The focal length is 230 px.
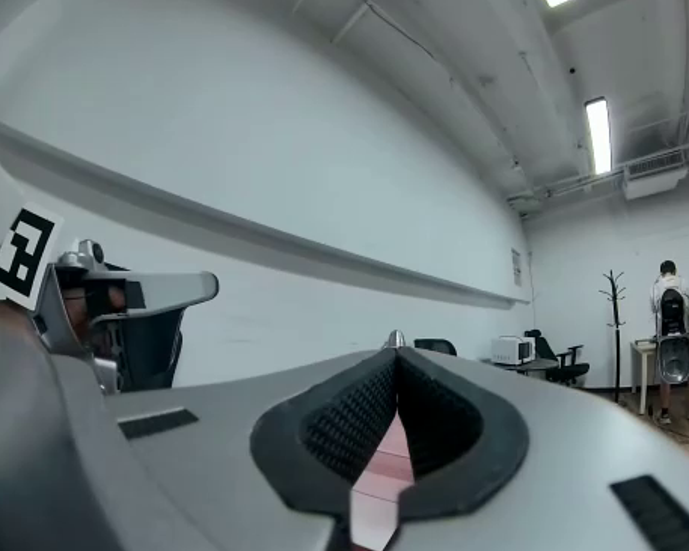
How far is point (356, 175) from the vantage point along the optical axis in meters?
1.314

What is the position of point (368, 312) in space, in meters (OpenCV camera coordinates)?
(0.150, 0.239, 1.464)

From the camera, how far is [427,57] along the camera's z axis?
1.264 meters

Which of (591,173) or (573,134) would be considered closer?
(573,134)

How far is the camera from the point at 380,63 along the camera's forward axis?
1.421 metres

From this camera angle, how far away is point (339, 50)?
1279 mm

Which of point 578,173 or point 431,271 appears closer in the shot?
point 431,271

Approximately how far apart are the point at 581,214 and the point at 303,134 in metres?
4.199

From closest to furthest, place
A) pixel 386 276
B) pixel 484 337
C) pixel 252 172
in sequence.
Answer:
pixel 252 172 → pixel 386 276 → pixel 484 337

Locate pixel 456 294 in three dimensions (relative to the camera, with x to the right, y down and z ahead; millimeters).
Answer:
(1054, 208, 2005)

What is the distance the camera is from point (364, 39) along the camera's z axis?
123.9 centimetres

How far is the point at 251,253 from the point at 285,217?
251 mm

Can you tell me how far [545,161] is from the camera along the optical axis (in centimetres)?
203.6

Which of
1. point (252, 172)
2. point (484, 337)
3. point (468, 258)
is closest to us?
point (252, 172)

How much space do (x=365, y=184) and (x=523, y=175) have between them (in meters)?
2.310

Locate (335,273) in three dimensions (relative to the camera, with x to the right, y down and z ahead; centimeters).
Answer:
(-5.5, -1.3, 136.3)

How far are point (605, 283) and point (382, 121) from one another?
387.6 cm

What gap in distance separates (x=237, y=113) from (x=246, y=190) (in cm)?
41.7

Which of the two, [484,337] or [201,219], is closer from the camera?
[201,219]

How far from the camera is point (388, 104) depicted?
60.05 inches

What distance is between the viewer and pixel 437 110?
1.749 metres

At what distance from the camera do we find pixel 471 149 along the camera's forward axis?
212.8 centimetres

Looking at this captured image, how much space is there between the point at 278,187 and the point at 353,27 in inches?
59.40
